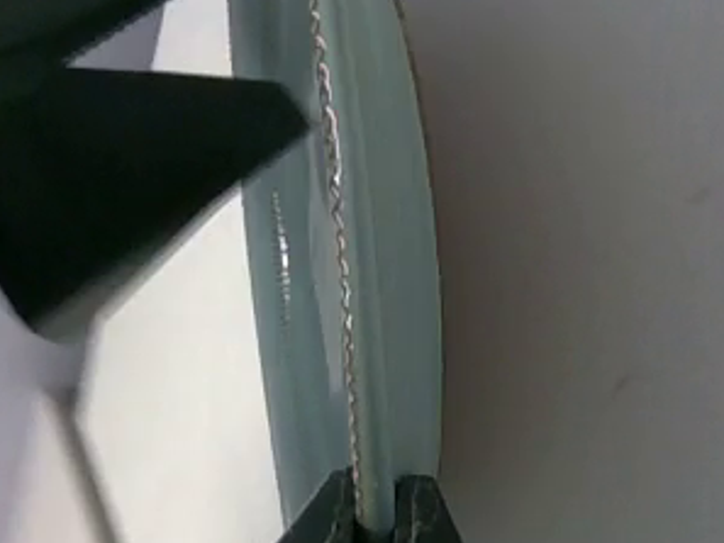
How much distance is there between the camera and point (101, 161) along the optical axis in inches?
8.17

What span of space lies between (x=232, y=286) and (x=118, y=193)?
0.127m

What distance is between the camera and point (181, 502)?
367mm

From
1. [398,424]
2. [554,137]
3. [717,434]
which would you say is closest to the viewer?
[398,424]

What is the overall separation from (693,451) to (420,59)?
11.6cm

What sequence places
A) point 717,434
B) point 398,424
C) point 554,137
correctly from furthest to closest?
point 554,137 > point 717,434 > point 398,424

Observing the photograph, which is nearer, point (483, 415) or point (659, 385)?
point (659, 385)

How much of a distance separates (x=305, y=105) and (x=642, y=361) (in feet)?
0.289

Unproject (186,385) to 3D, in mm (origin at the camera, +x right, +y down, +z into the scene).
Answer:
(-66, 44, 365)

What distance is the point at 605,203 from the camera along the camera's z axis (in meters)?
0.179

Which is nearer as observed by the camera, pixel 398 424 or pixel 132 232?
pixel 398 424

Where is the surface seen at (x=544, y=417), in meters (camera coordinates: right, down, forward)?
(0.037, 0.030, 0.190)

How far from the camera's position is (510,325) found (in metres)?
0.200

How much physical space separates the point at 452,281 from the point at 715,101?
0.076 m

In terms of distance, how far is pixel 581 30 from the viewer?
18.6 centimetres

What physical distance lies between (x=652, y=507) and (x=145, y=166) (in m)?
0.123

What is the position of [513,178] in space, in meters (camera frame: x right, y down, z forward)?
(0.032, -0.019, 0.202)

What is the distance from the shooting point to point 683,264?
6.43 inches

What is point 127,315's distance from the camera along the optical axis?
42.7 cm

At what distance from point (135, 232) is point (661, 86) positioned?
0.358 feet

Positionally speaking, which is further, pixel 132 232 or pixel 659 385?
pixel 132 232

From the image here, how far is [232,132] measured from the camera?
8.16 inches

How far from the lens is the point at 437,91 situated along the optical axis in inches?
8.85
